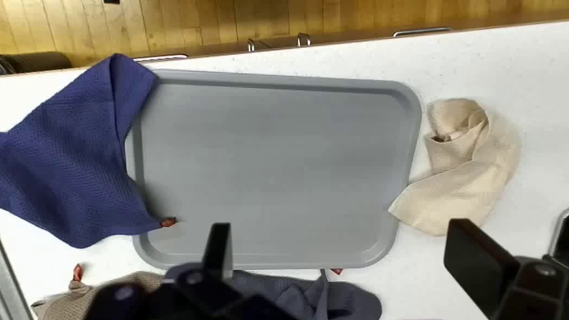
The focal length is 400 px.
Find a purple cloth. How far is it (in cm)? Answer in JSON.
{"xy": [70, 164], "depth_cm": 52.1}
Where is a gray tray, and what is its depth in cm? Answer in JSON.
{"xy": [266, 153], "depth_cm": 58.1}
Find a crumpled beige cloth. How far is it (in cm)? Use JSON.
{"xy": [468, 169], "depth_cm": 57.2}
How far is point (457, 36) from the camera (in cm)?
54.4
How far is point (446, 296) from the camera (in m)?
0.730
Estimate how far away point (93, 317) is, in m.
0.097
